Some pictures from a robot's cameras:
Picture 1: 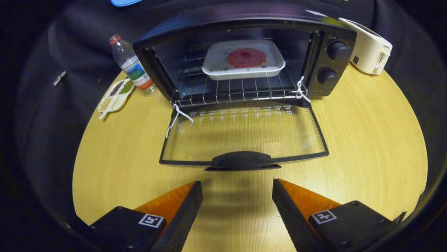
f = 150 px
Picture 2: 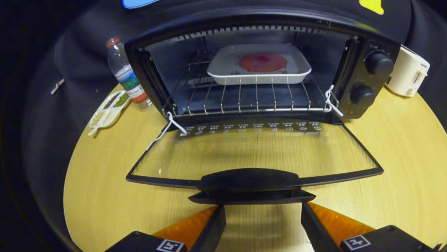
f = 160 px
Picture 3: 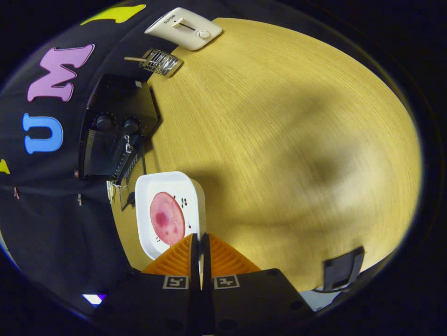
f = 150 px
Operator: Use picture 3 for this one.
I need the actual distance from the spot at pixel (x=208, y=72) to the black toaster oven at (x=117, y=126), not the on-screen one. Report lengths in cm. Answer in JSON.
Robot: {"answer_cm": 23}
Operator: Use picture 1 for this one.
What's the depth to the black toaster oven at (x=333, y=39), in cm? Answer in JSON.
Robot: {"answer_cm": 14}
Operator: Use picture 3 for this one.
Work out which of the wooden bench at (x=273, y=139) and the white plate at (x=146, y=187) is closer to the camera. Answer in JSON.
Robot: {"answer": "wooden bench"}
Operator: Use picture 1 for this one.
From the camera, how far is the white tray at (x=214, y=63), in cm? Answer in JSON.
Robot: {"answer_cm": 25}
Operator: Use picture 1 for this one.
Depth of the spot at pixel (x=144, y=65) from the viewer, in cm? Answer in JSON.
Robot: {"answer_cm": 20}
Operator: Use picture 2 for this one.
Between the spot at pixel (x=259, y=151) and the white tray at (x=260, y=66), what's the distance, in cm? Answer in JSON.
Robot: {"answer_cm": 14}
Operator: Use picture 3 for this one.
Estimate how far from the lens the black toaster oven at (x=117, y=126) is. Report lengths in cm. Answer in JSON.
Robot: {"answer_cm": 26}
